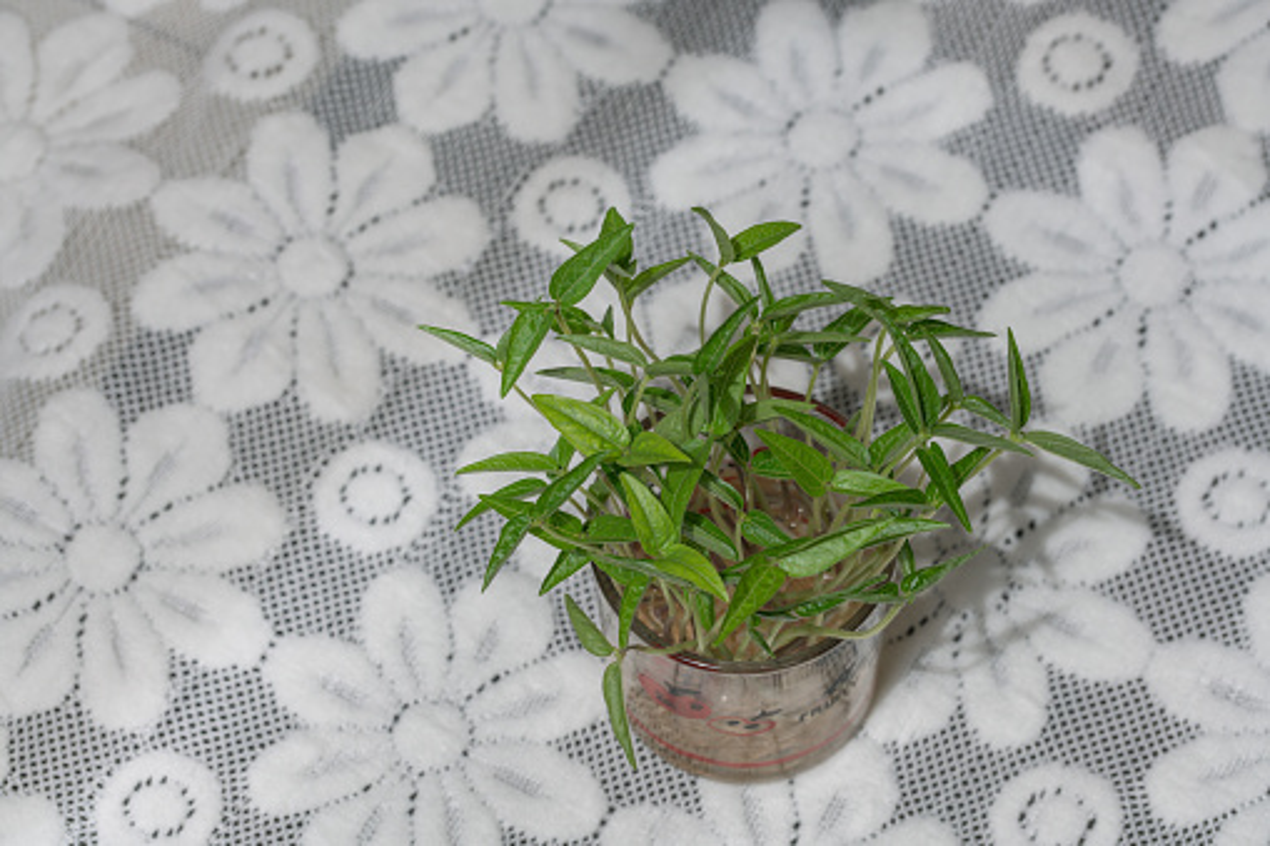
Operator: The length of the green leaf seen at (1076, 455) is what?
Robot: 0.030 meters.
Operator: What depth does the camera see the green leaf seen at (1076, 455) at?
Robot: 0.567 meters.
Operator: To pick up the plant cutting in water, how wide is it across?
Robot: 0.166 meters.
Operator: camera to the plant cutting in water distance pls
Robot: 0.611 meters.
